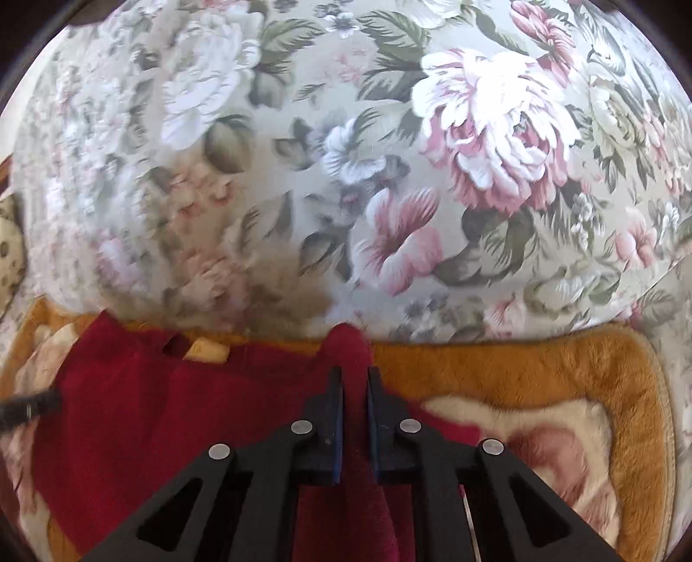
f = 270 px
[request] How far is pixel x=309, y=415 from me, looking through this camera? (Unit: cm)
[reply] 8.6cm
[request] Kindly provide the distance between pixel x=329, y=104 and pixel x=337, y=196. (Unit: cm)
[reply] 6.3cm
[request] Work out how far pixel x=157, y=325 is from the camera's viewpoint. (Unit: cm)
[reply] 25.3cm
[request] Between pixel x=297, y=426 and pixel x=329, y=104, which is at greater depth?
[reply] pixel x=329, y=104
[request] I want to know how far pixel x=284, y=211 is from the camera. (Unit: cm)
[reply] 16.4cm
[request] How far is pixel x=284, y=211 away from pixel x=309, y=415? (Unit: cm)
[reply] 13.0cm
